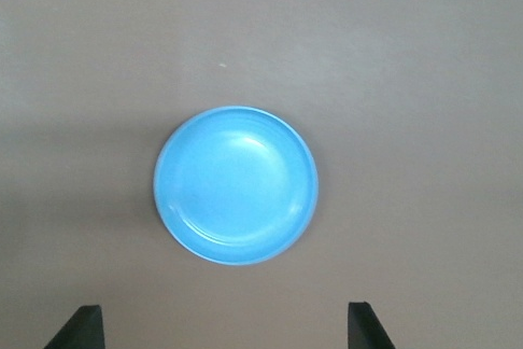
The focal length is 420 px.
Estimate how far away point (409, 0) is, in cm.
51.3
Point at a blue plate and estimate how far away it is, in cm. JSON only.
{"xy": [235, 184], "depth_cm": 52.5}
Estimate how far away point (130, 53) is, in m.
0.508
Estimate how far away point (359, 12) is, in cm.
51.3
